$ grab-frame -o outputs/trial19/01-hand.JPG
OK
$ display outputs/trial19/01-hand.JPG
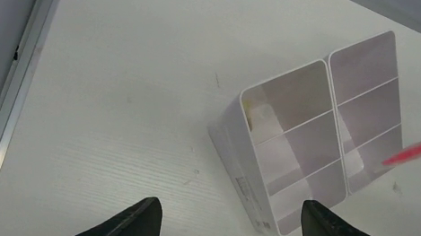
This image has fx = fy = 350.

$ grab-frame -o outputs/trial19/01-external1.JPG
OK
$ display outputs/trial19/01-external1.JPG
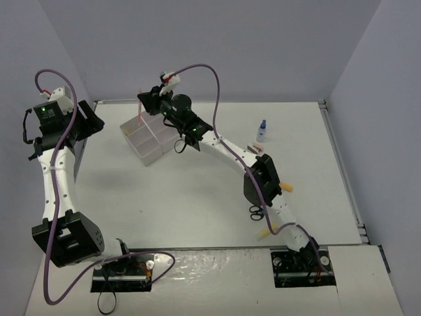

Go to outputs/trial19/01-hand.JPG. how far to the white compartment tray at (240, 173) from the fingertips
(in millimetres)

229 mm

